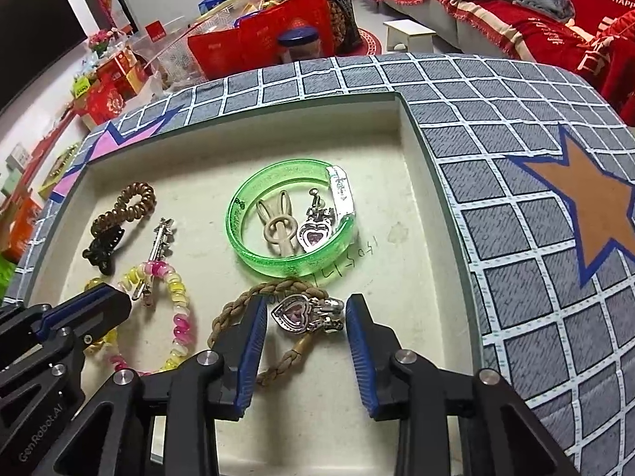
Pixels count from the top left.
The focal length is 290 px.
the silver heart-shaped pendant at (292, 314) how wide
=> around 18 mm
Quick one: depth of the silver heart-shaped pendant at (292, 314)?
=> around 128 mm
